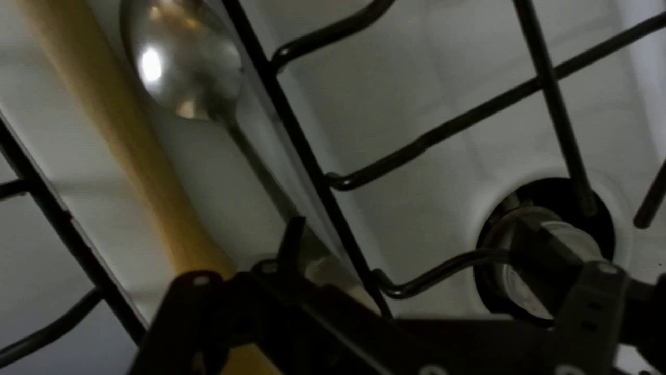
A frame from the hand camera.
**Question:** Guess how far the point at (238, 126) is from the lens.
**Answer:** 177 millimetres

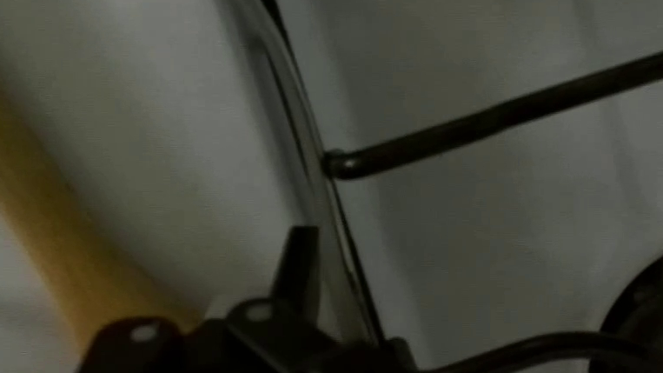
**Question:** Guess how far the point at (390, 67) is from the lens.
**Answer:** 199 millimetres

